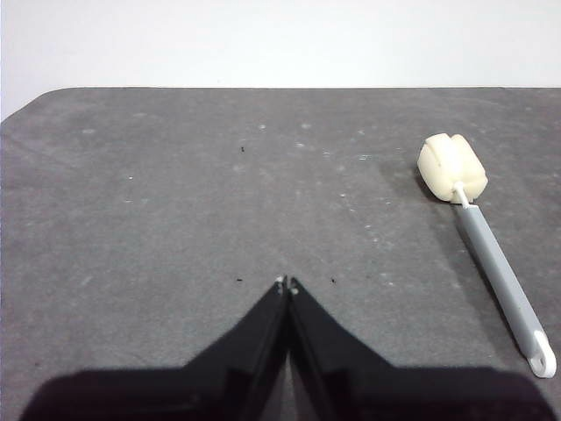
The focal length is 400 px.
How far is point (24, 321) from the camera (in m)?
0.265
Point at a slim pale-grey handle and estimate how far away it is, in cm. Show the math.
Location: (527, 328)
Endpoints: (497, 296), (520, 285)
Size in the image = sqrt((520 - 497)**2 + (296 - 285)**2) = 25 px
Physical size ~ 1.7 cm
Depth = focal length * physical size / size in the image = 400 * 1.7 / 25 = 27.2 cm
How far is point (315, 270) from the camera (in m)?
0.314
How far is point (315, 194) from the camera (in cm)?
41.4
